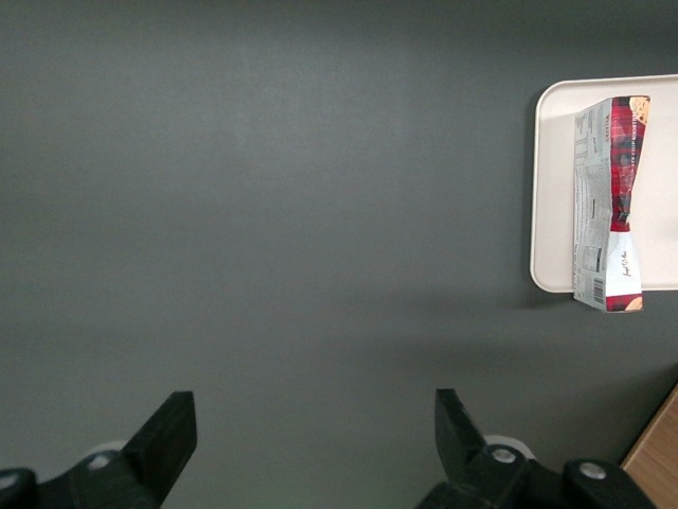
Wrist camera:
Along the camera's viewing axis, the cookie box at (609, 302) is 47.1 centimeters out.
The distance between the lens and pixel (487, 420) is 58.5 centimeters.
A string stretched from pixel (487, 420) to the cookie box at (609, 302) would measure 23.6 centimeters.
